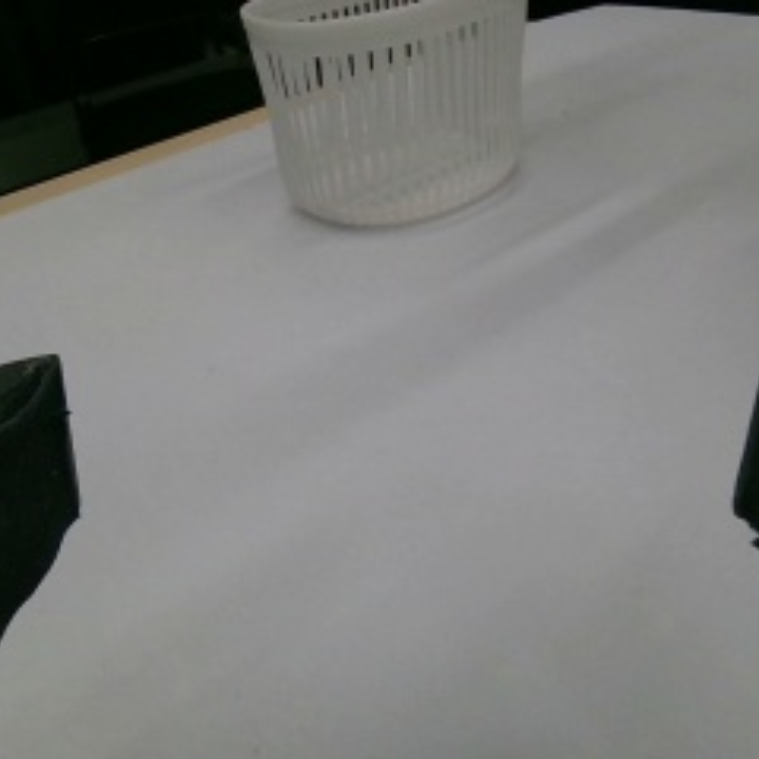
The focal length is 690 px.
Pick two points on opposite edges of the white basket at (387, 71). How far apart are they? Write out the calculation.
True span ≈ 12.0 cm
Edge pixels: (270, 112), (520, 112)
Span in pixels = 520 − 270 = 250 px
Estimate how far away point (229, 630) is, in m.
0.169
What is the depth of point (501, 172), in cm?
34.4
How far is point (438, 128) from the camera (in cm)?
30.2
